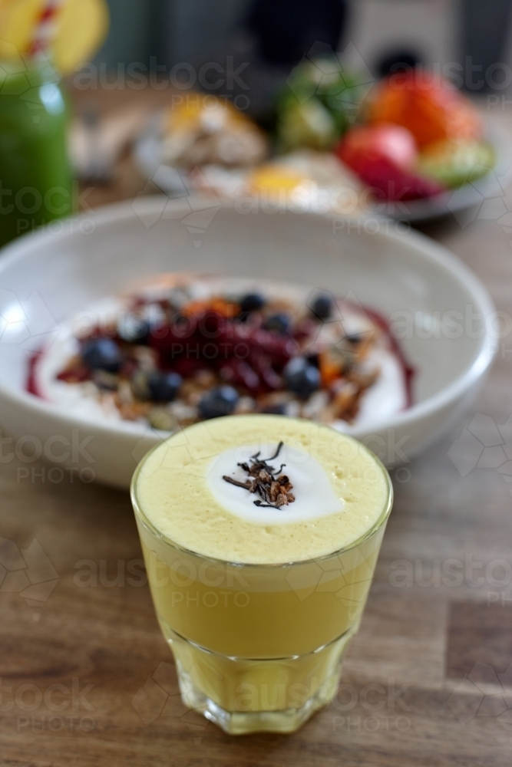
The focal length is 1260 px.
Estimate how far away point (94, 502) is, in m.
0.553
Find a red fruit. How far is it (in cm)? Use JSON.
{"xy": [424, 107], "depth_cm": 99.0}
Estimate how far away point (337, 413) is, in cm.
59.2
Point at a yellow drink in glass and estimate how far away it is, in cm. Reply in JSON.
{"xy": [259, 564], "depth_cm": 38.9}
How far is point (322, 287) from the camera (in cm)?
72.9
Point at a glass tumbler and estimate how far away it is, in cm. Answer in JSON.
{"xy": [258, 624], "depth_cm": 41.2}
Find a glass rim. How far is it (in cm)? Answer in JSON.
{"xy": [265, 565], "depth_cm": 38.8}
